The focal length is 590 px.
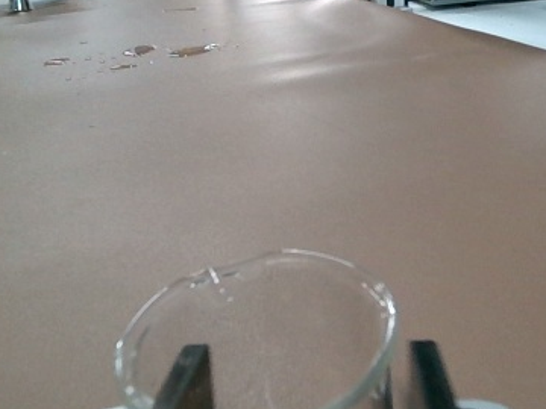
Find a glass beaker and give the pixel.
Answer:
[263, 370]

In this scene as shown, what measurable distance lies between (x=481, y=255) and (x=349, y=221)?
0.193ft

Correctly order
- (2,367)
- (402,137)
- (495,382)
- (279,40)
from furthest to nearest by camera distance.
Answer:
(279,40) → (402,137) → (2,367) → (495,382)

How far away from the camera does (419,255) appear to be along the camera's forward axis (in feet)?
0.723

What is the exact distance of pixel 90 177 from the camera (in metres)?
0.332

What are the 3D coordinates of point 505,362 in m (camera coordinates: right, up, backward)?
(0.067, -0.045, -0.165)

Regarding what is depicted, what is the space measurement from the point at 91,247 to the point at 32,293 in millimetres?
33

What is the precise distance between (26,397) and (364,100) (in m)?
0.282

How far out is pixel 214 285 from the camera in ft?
0.455

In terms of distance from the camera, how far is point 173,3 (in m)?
0.966

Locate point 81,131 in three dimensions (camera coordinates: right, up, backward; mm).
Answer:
(-128, 50, -410)

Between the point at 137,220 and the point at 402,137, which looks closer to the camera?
the point at 137,220

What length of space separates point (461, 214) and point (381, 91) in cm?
18.9

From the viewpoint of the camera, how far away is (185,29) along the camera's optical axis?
2.382ft

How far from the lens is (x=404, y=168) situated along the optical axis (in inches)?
11.45

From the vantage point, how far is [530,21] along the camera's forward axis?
626 millimetres

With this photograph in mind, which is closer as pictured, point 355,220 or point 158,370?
point 158,370

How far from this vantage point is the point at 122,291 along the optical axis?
0.228 meters
